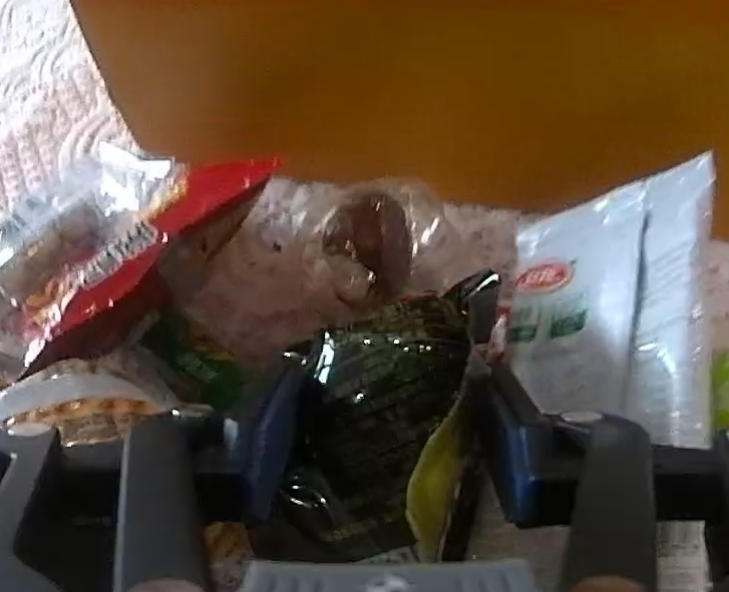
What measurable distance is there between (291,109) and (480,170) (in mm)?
72

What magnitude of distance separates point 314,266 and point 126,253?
58 mm

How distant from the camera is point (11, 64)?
44.1 centimetres

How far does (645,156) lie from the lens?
0.706 ft

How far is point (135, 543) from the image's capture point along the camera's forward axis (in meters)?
0.07

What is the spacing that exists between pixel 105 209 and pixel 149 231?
0.10m

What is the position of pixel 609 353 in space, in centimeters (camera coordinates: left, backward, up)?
(-5.5, -16.5, -1.4)

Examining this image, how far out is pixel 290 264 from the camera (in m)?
0.26

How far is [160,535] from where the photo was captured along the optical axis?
2.78 inches

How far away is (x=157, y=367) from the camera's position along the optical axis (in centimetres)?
20.8

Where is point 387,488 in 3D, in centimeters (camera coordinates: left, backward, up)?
(-0.4, -12.7, -3.3)

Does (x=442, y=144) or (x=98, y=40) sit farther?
(x=98, y=40)

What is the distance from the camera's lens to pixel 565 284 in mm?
188

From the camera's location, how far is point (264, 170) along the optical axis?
0.660 ft

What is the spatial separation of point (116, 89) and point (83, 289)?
13.4 centimetres

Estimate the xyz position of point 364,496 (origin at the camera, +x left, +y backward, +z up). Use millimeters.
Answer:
(0, -128, -35)

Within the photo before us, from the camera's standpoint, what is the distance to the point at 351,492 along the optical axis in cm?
12.8

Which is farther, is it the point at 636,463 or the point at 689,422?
the point at 689,422

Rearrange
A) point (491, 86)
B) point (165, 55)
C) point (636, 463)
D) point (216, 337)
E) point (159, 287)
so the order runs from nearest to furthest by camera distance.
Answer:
point (636, 463) → point (159, 287) → point (491, 86) → point (216, 337) → point (165, 55)

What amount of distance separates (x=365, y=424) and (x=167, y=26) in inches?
7.37

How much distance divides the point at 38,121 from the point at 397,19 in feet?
0.82

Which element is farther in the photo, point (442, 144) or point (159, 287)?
point (442, 144)

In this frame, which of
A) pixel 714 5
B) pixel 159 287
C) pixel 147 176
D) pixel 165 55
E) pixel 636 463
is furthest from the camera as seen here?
pixel 147 176
